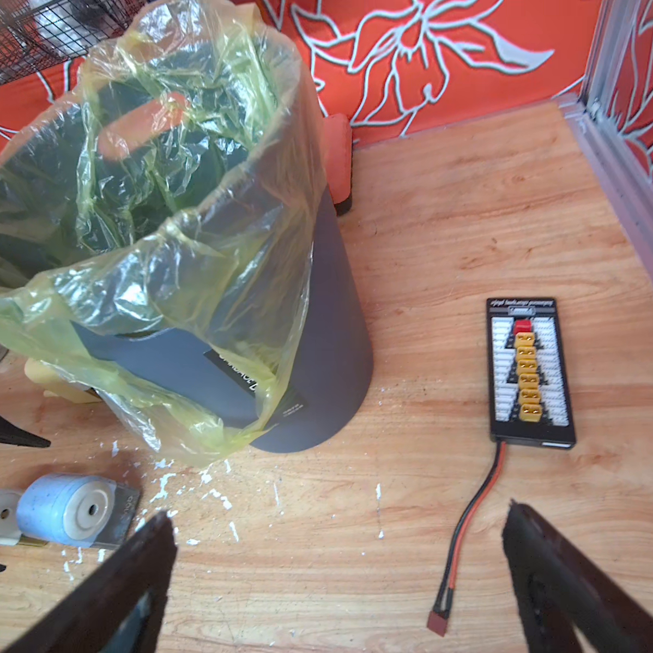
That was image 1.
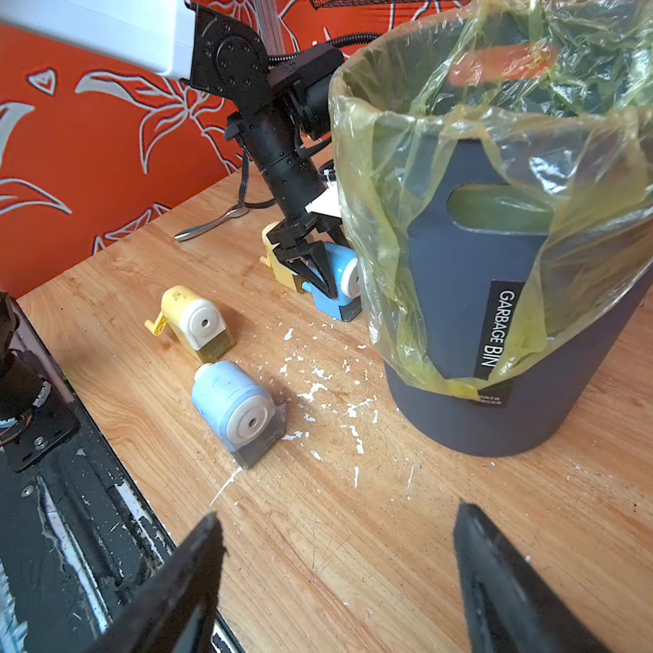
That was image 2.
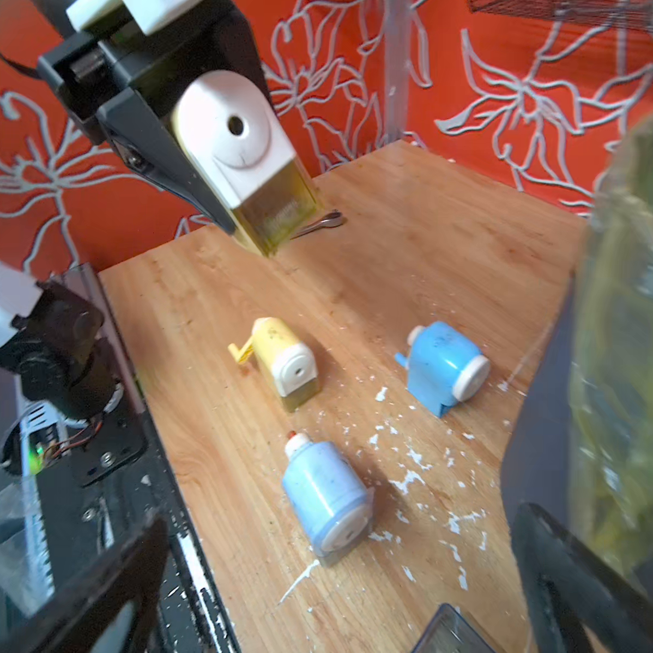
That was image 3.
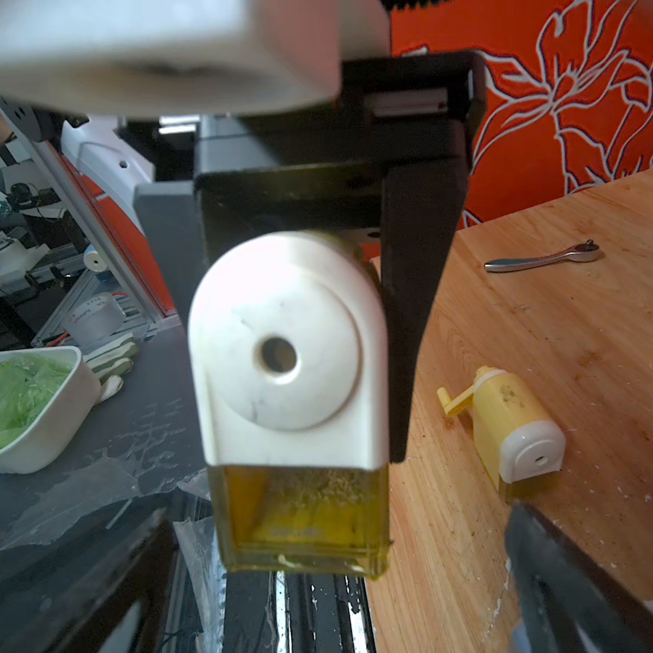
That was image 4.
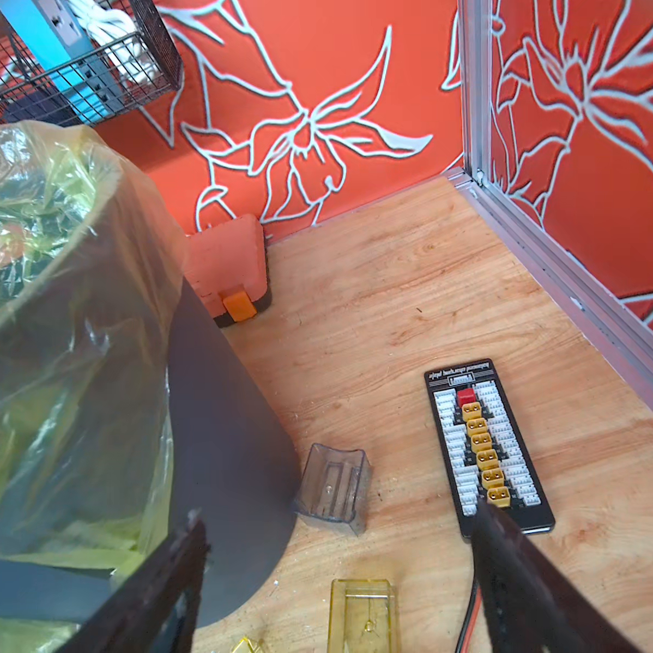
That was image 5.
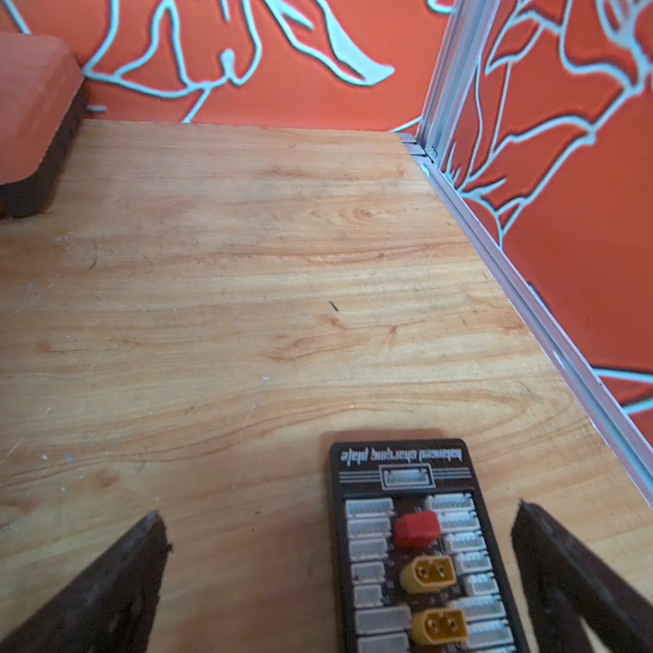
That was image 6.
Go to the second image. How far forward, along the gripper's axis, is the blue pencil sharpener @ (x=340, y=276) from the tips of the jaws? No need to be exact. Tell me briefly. Approximately 0.34 m.
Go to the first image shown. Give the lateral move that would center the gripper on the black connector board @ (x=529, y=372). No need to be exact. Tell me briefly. Something like 0.18 m right.
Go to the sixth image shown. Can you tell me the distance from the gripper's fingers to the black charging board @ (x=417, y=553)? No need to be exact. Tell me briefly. 0.07 m away.
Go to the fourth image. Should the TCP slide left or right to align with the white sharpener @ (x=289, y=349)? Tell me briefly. Left, no doubt.
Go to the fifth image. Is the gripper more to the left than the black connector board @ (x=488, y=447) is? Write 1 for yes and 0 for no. 1
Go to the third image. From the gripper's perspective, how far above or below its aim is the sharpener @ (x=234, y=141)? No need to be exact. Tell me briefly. A correction of 0.08 m up.
